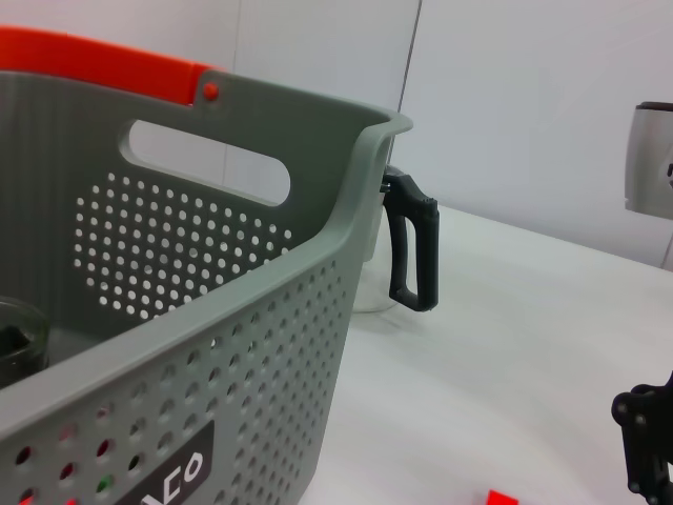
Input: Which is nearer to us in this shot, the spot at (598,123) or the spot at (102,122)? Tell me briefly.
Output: The spot at (102,122), I think.
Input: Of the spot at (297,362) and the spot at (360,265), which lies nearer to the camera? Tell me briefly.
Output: Should be the spot at (297,362).
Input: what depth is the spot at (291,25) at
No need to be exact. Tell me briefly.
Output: Depth: 25in.
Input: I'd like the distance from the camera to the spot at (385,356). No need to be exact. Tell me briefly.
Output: 19in or so.
